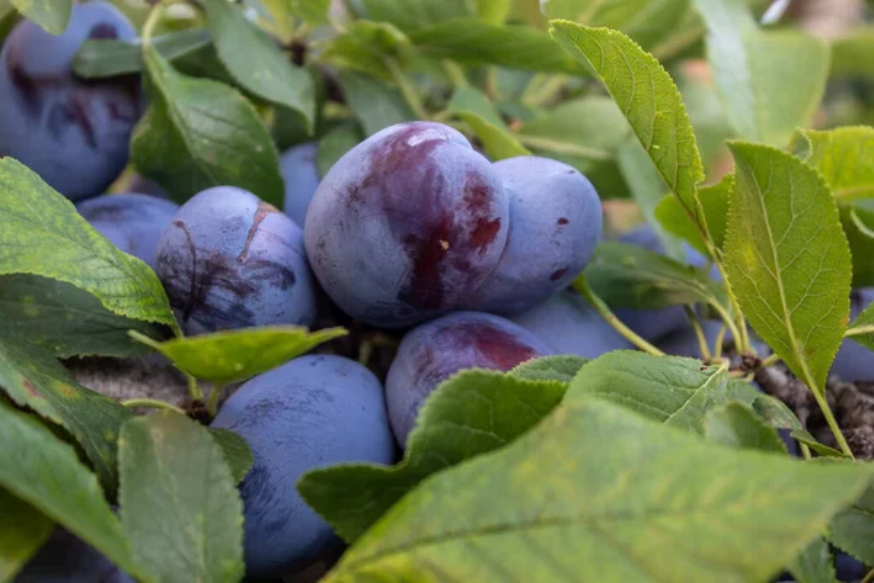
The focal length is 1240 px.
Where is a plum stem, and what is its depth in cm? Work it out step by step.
Pixel: (612, 317)
Edges: (574, 280), (664, 354)
Apparent size = sqrt((664 - 574)**2 + (354 - 280)**2) = 117 px
True size ~ 2.7 cm
Depth = focal length * true size / apparent size = 1240 * 2.7 / 117 = 28.6 cm
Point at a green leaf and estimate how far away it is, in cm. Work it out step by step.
Pixel: (431, 446)
Edges: (318, 510), (557, 382)
Apparent size = sqrt((557 - 318)**2 + (510 - 382)**2) = 271 px
True size ~ 4.7 cm
Depth = focal length * true size / apparent size = 1240 * 4.7 / 271 = 21.5 cm
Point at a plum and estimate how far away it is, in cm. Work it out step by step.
Pixel: (297, 445)
Edges: (260, 576), (332, 357)
Apparent size = sqrt((332 - 260)**2 + (576 - 357)**2) = 231 px
True size ~ 4.5 cm
Depth = focal length * true size / apparent size = 1240 * 4.5 / 231 = 24.2 cm
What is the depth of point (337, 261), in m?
0.246
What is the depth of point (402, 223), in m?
0.236
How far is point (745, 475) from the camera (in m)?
0.180
